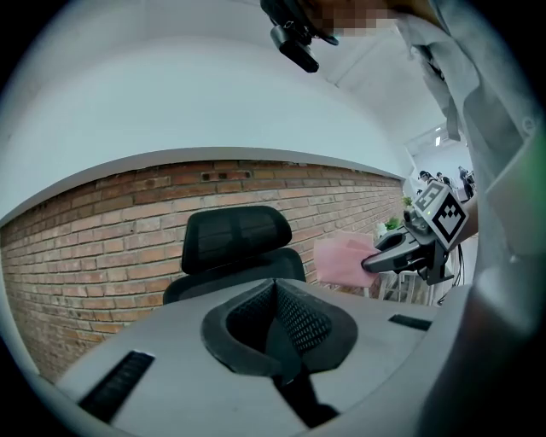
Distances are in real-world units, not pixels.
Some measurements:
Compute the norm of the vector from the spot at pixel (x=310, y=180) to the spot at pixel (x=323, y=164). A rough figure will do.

7 in

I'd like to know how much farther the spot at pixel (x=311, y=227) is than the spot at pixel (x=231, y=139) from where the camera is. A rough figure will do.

10 in

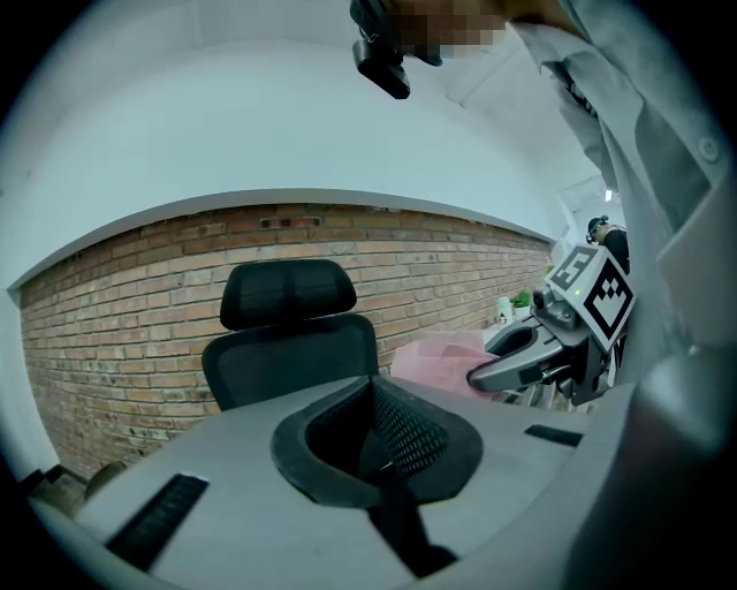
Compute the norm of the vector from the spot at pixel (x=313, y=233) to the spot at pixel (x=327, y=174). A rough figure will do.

10 in

